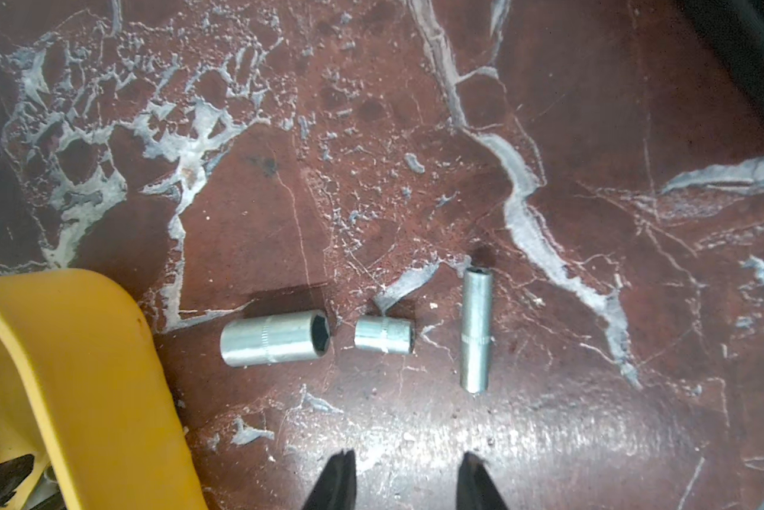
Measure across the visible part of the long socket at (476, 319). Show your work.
True span ≈ 4.9 cm
Opposite edges: (474, 393), (478, 268)
Span in the image = √((478 - 474)² + (393 - 268)²) = 125 px
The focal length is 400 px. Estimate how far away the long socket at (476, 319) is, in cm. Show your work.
Depth = focal length × true span / span in the image = 400 × 4.9 / 125 = 15.7 cm
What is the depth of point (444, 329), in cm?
17.6
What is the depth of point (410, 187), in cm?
17.1
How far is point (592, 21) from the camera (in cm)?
14.7
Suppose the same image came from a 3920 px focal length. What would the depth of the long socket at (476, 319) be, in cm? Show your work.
Depth = focal length × true span / span in the image = 3920 × 4.9 / 125 = 153.7 cm
